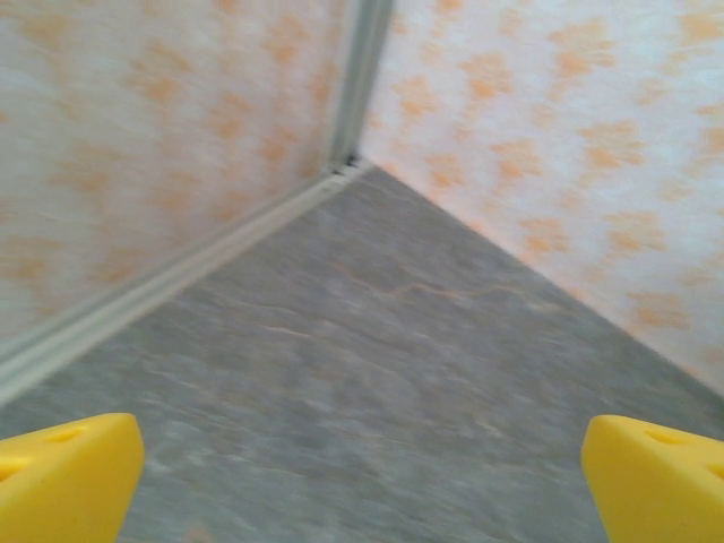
The spot at (x=137, y=491) appears at a camera distance of 30.4 centimeters.
In this image, the depth of the spot at (x=661, y=387) is roughly 45.6 centimeters.
Looking through the camera, the spot at (x=149, y=509) is about 29.9 centimeters away.
A straight line from the spot at (x=522, y=501) to the spot at (x=533, y=322) would be 18.7 centimeters long.
In this image, the depth of the spot at (x=533, y=406) is roughly 41.1 centimeters.
